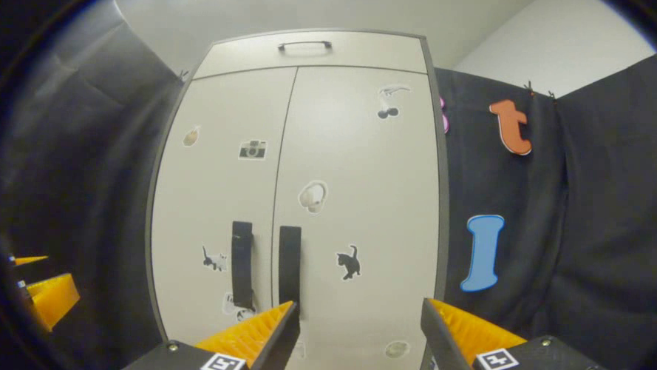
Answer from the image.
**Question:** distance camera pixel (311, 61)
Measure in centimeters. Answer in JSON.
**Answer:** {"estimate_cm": 44.9}

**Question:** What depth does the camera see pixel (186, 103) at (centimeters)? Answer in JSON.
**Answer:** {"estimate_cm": 44.2}

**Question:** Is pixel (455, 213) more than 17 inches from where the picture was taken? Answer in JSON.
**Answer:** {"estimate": true}

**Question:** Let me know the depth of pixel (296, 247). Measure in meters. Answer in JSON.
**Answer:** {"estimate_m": 0.324}

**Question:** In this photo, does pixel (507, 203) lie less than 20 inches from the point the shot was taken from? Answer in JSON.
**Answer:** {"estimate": false}

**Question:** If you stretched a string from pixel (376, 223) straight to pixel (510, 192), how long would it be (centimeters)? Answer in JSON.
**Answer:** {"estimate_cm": 65.3}

